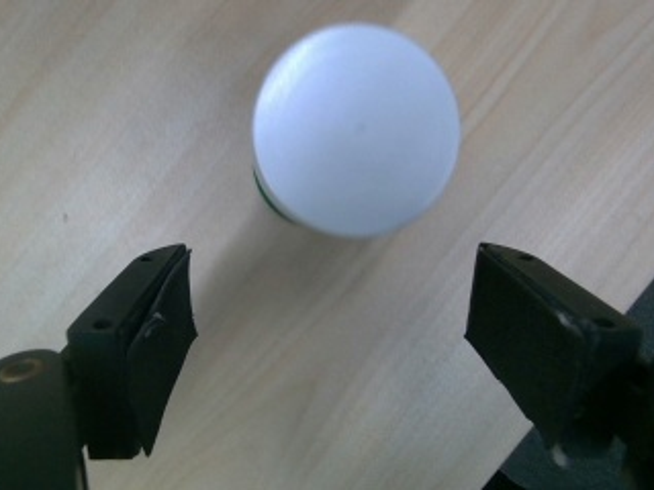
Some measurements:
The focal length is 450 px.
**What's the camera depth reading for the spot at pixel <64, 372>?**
0.061m

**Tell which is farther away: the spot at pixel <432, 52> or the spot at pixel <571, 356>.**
the spot at pixel <432, 52>

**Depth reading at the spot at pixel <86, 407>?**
0.064m

